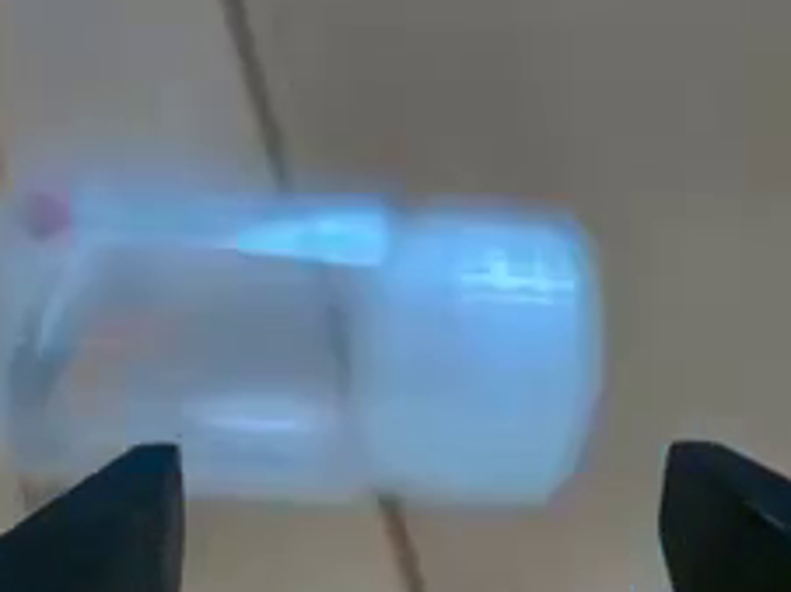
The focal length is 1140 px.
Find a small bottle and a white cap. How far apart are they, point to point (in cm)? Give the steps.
Small bottle: pixel (337, 338), depth: about 14.7 cm
White cap: pixel (477, 324), depth: about 14.7 cm
Difference across the image: about 1.8 cm
Depth difference = 14.7 - 14.7 = 0.0 cm
Total distance = sqrt(difference across the image^2 + depth difference^2) = sqrt(1.8^2 + 0.0^2) = 1.8 cm
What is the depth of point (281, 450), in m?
0.148
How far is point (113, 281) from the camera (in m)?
0.145
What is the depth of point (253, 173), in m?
0.149
